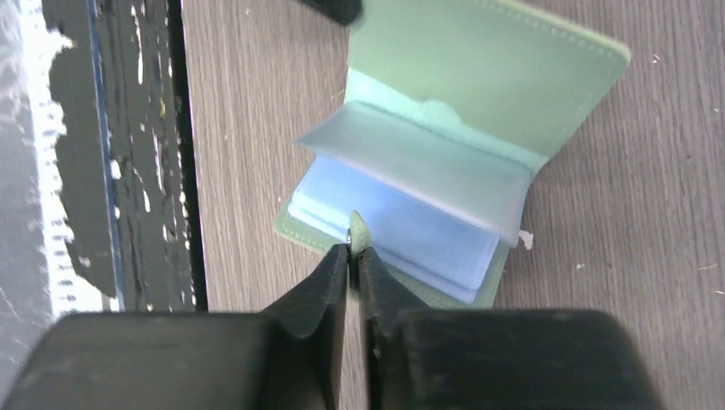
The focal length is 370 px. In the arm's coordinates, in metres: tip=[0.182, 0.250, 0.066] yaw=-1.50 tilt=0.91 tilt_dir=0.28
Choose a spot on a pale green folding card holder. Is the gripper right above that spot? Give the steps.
Pale green folding card holder: at (481, 68)
Going straight down, the gripper lands at: (378, 243)
Error right in the image: about 0.051 m
Error up in the image: about 0.071 m
Image right, in the arm's axes = (cos(yaw), sin(yaw)) = (cos(-1.50), sin(-1.50)) = (0.071, -0.997)
Image up, in the arm's axes = (-sin(yaw), cos(yaw)) = (0.997, 0.071)
Move = error right * image right + error up * image up = 0.051 * (0.071, -0.997) + 0.071 * (0.997, 0.071) = (0.074, -0.046) m
New position = tip + move = (0.182, 0.250) + (0.074, -0.046) = (0.256, 0.204) m
Length of the move = sqrt(0.074^2 + (-0.046)^2) = 0.087 m
Lined up (within 0.02 m)? 0.087 >= 0.02, so no
